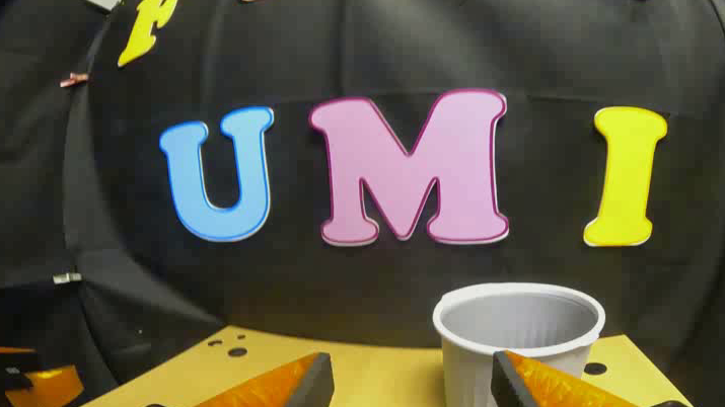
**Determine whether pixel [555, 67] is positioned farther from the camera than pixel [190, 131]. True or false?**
false

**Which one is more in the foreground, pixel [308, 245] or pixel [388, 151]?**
pixel [388, 151]

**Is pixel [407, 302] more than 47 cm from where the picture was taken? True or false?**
true

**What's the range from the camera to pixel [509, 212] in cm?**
about 52 cm

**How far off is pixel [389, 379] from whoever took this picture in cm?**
about 55 cm

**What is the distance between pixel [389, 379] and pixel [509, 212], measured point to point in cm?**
about 43 cm

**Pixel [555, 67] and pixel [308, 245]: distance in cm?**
about 60 cm

